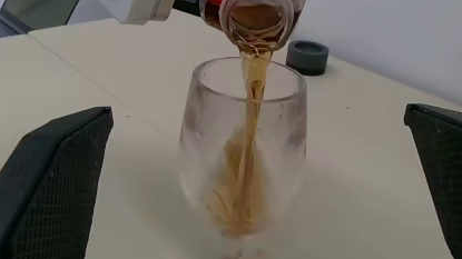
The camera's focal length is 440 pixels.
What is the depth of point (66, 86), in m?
0.546
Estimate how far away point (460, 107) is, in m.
0.598
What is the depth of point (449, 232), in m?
0.085
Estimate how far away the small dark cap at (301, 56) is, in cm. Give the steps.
True size: about 6.0 cm
Endpoints: (286, 54), (326, 61)
Size in pixels = sqrt((326 - 286)^2 + (61 - 54)^2) = 41 px
Distance from the camera = focal length * true size / size in pixels = 440 * 6.0 / 41 = 64.4 cm
